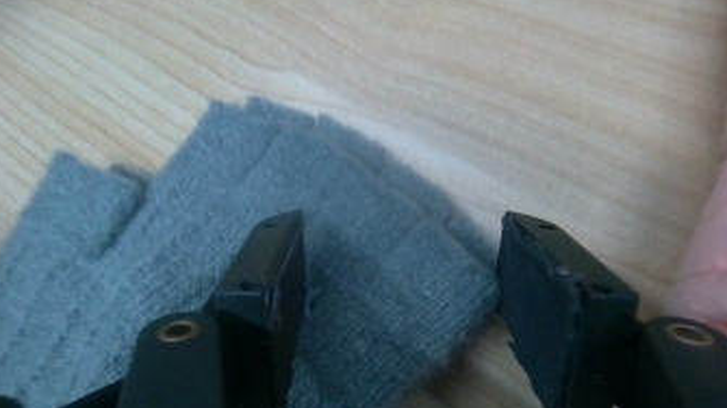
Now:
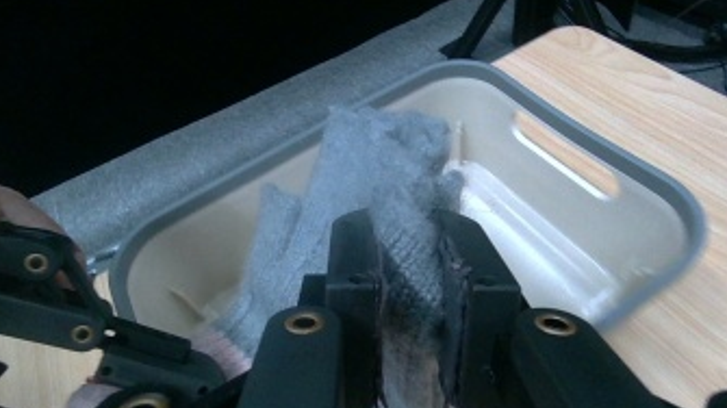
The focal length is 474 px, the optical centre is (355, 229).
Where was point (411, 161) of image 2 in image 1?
moved
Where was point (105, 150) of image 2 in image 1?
out of view
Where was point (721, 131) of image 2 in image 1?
out of view
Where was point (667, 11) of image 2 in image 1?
out of view
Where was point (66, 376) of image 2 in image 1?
out of view
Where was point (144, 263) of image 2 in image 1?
out of view
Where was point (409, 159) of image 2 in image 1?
moved
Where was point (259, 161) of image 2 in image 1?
out of view
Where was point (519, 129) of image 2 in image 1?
out of view
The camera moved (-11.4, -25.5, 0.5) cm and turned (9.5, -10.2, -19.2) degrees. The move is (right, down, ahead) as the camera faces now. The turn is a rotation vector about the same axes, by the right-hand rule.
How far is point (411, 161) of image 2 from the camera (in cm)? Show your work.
In image 1: it moved, so can't triangulate
Estimated depth ≈ 10.8 cm
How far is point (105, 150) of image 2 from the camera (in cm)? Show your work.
In image 1: out of view, so can't triangulate
Estimated depth ≈ 125.0 cm
